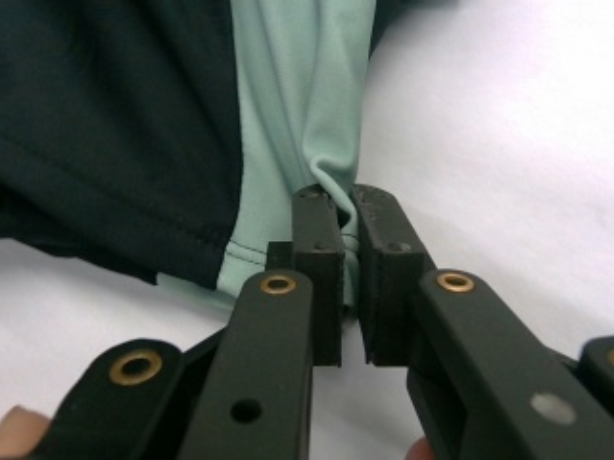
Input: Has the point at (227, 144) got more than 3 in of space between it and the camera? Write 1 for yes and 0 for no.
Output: 1
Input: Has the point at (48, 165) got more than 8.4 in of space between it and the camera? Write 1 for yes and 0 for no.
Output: 0
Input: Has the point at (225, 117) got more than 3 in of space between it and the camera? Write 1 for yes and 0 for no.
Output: 1
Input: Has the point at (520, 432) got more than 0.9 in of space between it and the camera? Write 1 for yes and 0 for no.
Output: 1
